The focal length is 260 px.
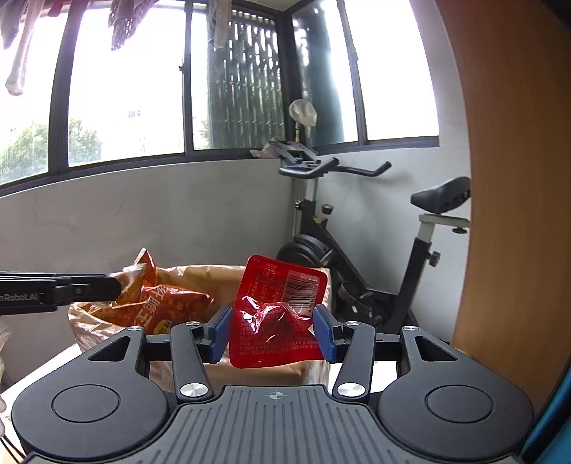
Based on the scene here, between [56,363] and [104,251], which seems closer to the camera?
[56,363]

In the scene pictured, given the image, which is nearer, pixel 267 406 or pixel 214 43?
pixel 267 406

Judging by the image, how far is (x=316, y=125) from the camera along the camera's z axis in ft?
5.328

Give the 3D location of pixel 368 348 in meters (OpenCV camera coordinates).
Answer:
(0.029, 0.031, 0.076)

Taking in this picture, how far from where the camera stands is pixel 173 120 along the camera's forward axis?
4.262 ft

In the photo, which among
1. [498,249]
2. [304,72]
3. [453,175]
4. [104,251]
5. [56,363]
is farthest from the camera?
[304,72]

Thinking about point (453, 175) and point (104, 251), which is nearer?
point (453, 175)

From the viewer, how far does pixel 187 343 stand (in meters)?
0.081

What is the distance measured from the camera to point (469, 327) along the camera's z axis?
1.463ft

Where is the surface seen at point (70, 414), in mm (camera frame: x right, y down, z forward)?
(-46, 37, 39)

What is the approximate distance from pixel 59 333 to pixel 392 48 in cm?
224.7

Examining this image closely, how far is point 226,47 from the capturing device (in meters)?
1.453

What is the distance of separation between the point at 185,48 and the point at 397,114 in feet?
4.191

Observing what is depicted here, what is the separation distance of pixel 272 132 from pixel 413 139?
971 mm

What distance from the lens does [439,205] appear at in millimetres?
690

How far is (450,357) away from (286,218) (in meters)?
1.583

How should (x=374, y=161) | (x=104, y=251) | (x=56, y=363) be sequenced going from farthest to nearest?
(x=374, y=161) → (x=104, y=251) → (x=56, y=363)

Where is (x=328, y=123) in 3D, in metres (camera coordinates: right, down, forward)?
(0.346, -0.804, 1.546)

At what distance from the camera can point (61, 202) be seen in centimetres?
90.0

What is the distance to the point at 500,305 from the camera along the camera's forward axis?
1.258 feet

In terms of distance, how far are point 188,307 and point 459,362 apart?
0.962 feet

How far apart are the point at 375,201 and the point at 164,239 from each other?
41.03 inches

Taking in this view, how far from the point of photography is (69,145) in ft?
3.243
